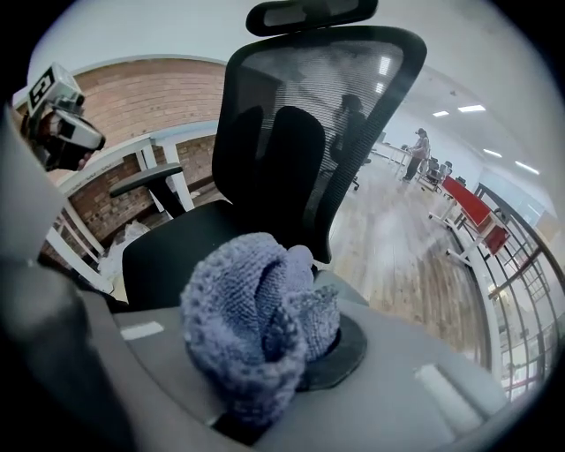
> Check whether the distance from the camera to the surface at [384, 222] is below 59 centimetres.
no
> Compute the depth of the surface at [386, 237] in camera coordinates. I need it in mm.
Depth: 1160 millimetres.
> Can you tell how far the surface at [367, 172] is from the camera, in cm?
Around 264.3 centimetres.
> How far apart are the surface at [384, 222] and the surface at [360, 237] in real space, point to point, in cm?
Around 54.2 centimetres.
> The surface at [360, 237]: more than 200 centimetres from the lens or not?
no
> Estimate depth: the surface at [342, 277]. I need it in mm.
Estimated at 826 millimetres.
